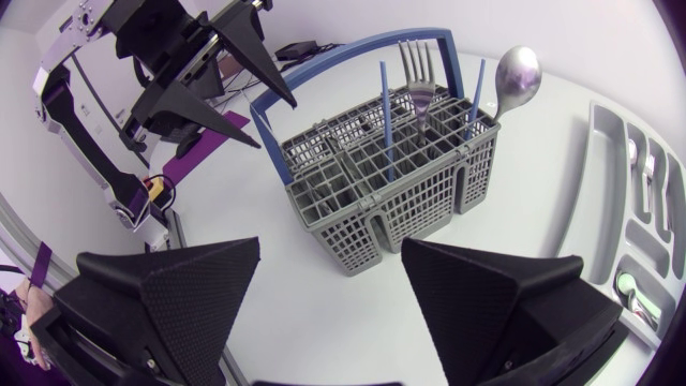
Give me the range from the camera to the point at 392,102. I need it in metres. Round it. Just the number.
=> 0.29
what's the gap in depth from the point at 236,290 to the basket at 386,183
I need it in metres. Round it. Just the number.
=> 0.13
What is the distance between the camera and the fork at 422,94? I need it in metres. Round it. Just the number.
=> 0.18
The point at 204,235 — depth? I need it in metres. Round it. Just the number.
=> 0.42
